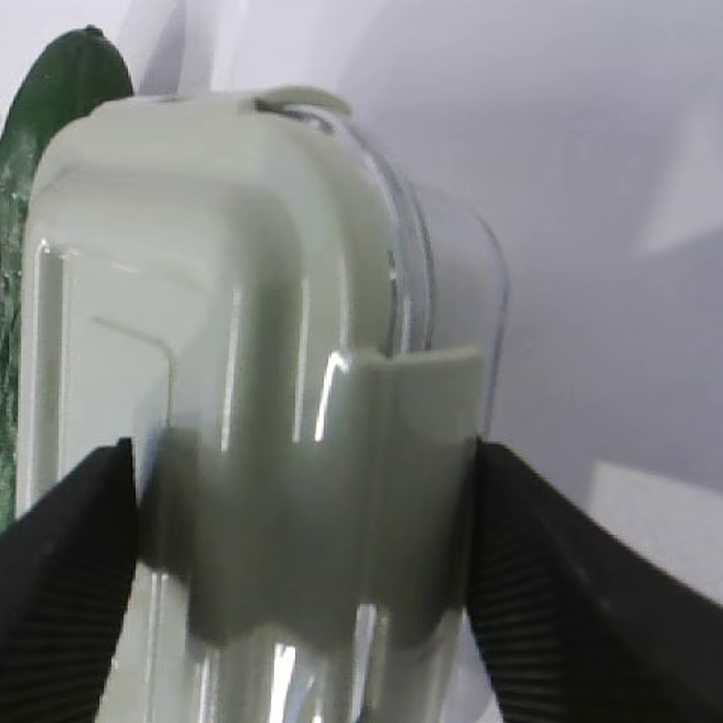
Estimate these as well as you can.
Q1. Could you work out how far sideways the hand needs to shift to line up with the dark green cucumber seen at (80,71)?
(a) 0.05 m to the right
(b) 0.05 m to the left
A1. (b)

Q2. Please report the distance between the lens and the dark green cucumber seen at (80,71).
(a) 0.19 m
(b) 0.09 m
(c) 0.04 m
(d) 0.02 m
A2. (a)

Q3. Looking at the wrist camera feed, what's the up/down separation between the dark green cucumber seen at (80,71) and the gripper's pointing line?
(a) 0.06 m down
(b) 0.06 m up
A3. (b)

